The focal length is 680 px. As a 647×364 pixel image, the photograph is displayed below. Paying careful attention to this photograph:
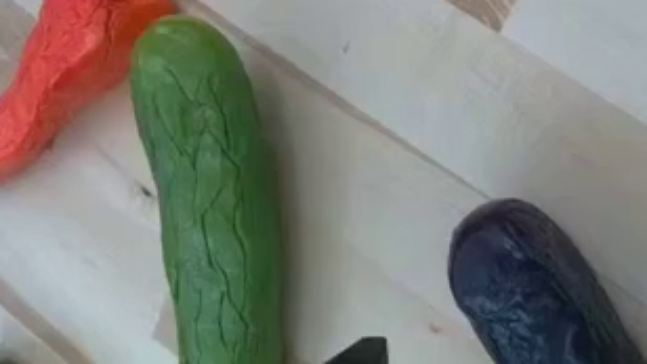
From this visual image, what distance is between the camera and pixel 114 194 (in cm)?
30.1

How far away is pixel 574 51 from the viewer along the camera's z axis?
187 millimetres

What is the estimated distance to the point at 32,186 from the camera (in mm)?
328

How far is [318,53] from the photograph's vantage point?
0.23 meters

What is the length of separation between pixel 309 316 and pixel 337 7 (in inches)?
4.32

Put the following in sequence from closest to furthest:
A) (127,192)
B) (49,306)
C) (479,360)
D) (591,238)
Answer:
(591,238) < (479,360) < (127,192) < (49,306)

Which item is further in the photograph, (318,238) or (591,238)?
(318,238)

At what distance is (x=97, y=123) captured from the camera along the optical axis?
0.30 metres

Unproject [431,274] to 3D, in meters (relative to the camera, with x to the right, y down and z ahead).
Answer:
(0.036, 0.031, 0.225)

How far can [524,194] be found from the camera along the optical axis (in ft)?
0.67

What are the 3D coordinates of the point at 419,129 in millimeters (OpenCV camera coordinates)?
(31, -17, 219)

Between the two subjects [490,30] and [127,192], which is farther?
[127,192]

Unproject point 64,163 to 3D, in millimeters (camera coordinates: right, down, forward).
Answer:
(-104, -7, 314)

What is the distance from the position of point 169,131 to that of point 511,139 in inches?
4.09

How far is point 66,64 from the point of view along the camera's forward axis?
0.26 metres

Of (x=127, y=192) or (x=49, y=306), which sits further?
(x=49, y=306)

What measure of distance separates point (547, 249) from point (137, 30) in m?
0.16

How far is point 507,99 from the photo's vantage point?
201mm

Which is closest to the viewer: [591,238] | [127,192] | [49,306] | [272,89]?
[591,238]

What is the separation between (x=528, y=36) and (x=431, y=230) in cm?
6.9

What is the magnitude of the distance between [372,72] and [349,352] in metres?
0.14

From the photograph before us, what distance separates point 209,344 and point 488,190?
0.11 metres

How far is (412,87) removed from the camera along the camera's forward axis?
0.715 feet
